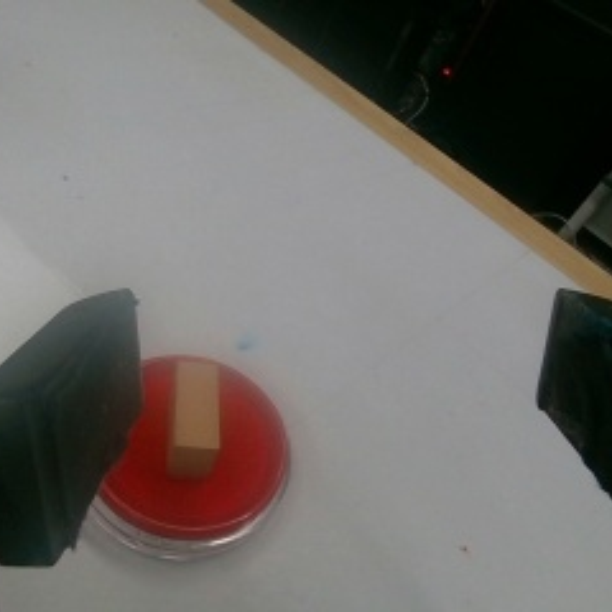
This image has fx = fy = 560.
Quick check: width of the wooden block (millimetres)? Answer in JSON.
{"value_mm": 15}

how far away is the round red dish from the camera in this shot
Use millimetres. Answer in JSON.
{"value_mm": 184}

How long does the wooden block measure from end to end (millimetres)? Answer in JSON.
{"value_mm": 40}

